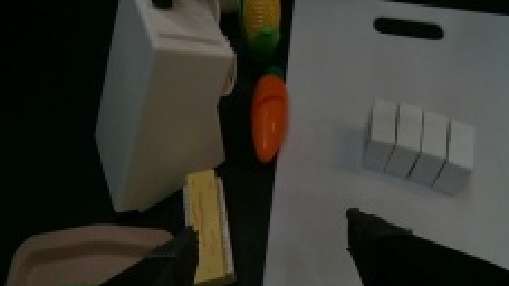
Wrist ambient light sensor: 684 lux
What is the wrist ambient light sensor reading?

The wrist ambient light sensor reads 684 lux.

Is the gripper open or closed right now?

The gripper is open.

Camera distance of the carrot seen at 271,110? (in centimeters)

Approximately 32.8 cm.

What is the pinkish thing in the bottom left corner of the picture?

a shallow pinkish dish or tray

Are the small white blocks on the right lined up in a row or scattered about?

lined up in a row

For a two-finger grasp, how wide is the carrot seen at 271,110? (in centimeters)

Approximately 3.4 cm.

